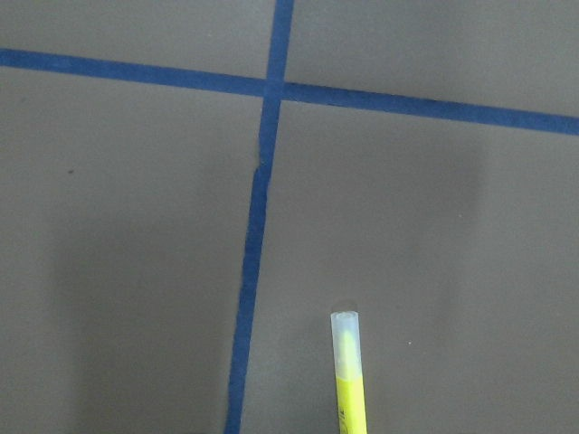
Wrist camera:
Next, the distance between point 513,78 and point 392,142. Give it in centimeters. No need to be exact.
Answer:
8 cm.
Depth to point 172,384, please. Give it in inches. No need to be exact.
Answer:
10 in.
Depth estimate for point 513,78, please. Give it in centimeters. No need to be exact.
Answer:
24 cm.
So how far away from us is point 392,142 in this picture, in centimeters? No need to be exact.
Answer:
24 cm.
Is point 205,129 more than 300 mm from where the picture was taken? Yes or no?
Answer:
No.
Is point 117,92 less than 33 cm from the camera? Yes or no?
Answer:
Yes.
